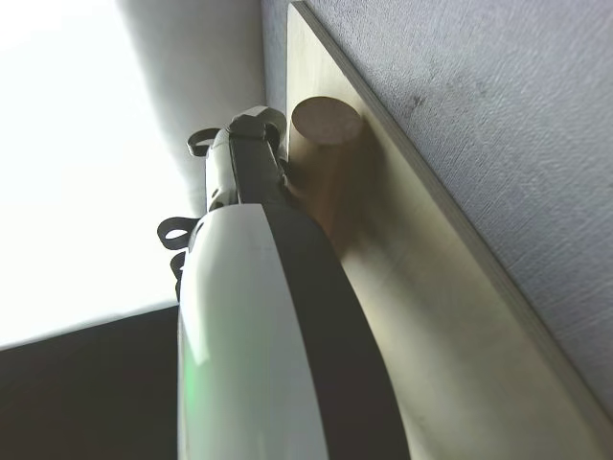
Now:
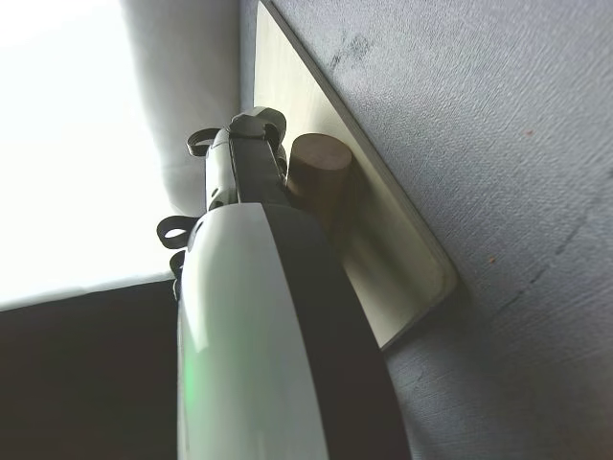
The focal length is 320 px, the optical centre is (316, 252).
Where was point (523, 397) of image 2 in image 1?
out of view
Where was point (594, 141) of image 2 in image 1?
out of view
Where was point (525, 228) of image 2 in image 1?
out of view
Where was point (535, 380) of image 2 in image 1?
out of view
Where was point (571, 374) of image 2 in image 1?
out of view
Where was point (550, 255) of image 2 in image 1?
out of view
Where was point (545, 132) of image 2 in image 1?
out of view
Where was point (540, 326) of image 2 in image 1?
out of view
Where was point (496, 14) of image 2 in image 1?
out of view
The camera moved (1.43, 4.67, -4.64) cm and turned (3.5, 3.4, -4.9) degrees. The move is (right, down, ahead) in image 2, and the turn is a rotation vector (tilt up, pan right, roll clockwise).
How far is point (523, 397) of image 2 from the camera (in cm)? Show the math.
In image 1: out of view, so can't triangulate
Estimated depth ≈ 8.5 cm
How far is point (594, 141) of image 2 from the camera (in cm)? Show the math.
In image 1: out of view, so can't triangulate
Estimated depth ≈ 6.0 cm
